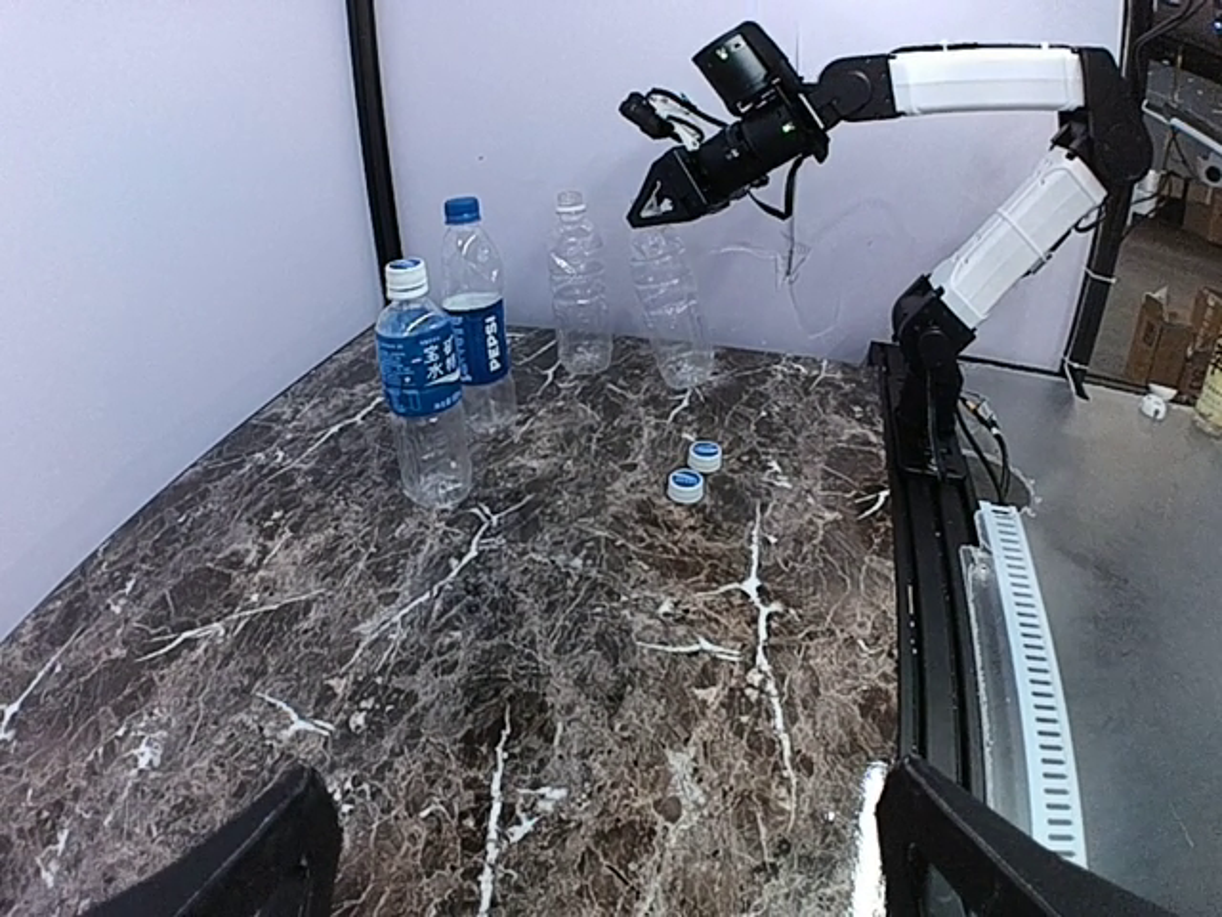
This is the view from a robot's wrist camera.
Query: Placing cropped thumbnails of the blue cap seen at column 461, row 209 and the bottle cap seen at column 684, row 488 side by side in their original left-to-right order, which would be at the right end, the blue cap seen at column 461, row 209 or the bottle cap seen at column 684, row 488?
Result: The bottle cap.
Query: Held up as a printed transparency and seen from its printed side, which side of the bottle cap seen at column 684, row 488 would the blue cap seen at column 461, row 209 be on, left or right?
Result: Left.
